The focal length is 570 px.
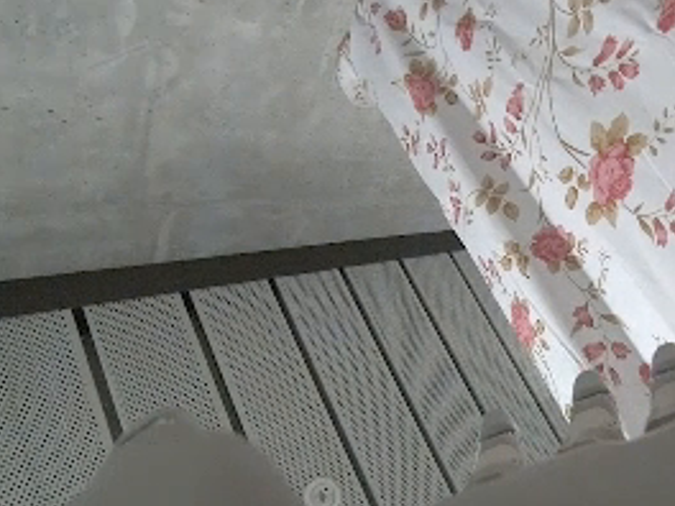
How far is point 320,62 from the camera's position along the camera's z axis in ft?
3.929

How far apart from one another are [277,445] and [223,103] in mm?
643

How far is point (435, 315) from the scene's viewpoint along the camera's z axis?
1.645 meters

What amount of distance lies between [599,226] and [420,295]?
44.59 inches

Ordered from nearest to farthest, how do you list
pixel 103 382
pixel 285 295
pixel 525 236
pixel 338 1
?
1. pixel 525 236
2. pixel 338 1
3. pixel 103 382
4. pixel 285 295

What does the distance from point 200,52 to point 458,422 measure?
3.109 feet

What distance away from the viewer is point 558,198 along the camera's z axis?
23.62 inches

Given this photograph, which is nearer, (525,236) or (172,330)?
(525,236)

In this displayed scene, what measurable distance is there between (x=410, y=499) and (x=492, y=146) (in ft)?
2.837

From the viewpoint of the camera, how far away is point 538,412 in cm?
152.9

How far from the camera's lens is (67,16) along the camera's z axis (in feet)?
3.248

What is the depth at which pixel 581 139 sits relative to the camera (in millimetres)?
559

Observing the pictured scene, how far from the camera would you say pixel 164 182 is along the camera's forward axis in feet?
4.235

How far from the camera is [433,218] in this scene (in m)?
1.801

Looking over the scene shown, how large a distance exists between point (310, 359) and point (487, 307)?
0.606 m

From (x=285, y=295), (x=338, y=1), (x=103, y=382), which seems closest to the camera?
(x=338, y=1)

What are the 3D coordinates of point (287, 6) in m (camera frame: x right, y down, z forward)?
(-0.069, -0.388, 1.088)

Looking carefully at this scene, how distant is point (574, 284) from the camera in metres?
0.590

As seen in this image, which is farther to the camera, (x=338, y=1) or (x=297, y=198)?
(x=297, y=198)

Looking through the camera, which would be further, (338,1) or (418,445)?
(418,445)

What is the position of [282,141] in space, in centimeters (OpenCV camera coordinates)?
(-9.9, -21.3, 131.7)

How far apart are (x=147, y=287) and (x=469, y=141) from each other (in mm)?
917

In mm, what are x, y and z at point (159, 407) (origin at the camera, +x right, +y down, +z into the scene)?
(-334, 290, 1270)
